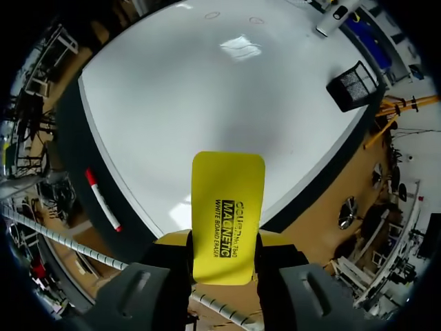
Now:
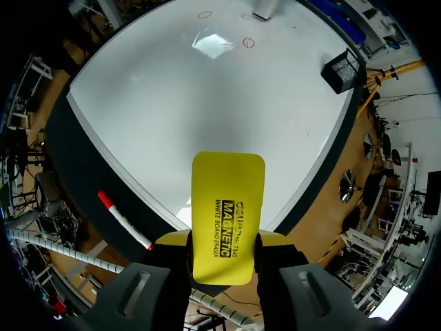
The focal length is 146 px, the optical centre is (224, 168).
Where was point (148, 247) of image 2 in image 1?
[117, 228]
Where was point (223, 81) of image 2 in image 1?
[209, 84]
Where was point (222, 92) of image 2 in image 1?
[205, 95]
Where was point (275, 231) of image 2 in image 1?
hidden
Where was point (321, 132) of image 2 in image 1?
[313, 151]
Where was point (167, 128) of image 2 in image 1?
[148, 125]
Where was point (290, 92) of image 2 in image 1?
[283, 102]
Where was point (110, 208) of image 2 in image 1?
[93, 186]
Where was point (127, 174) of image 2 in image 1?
[110, 159]
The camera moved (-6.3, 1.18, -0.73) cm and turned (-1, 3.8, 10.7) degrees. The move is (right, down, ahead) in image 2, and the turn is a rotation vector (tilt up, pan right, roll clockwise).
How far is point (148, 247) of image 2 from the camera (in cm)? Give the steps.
Same point in image 1: (117, 228)
Lens distortion: too large to triangulate
Depth: about 20.5 cm
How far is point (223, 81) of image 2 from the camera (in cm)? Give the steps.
Same point in image 1: (209, 84)
Lens distortion: too large to triangulate
Depth: about 21.4 cm
